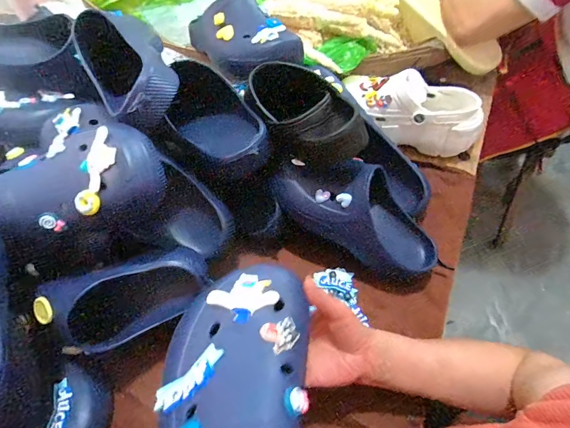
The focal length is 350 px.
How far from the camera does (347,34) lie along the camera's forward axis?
0.641 m

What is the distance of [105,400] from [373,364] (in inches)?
13.61

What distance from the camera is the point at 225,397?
0.245 metres

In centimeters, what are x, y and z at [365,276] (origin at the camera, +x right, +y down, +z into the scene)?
(11.6, 8.9, 50.0)

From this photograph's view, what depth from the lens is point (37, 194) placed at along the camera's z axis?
36.4 cm

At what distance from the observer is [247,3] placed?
1.872 ft

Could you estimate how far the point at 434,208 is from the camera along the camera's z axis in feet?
1.889

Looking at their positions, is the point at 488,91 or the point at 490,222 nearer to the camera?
the point at 488,91

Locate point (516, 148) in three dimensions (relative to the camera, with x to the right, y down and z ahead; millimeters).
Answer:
(609, -171, 917)

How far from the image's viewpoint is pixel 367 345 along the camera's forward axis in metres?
0.351

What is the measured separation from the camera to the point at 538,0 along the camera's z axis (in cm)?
53.5

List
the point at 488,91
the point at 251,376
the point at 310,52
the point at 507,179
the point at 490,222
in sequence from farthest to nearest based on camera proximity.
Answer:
the point at 490,222 > the point at 507,179 > the point at 488,91 > the point at 310,52 > the point at 251,376

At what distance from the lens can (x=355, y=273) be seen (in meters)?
0.505

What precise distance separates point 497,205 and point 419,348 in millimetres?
889

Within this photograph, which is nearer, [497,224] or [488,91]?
[488,91]

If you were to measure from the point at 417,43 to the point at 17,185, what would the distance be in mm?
710

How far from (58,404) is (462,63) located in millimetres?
825

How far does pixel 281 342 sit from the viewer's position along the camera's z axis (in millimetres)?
271

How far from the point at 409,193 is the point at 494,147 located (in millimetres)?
684

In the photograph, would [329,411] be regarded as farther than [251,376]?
Yes

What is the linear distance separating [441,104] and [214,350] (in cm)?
55.5

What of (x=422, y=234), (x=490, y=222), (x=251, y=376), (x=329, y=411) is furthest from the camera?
(x=490, y=222)

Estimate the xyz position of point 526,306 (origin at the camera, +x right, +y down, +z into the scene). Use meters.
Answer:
(0.738, 0.283, 1.065)
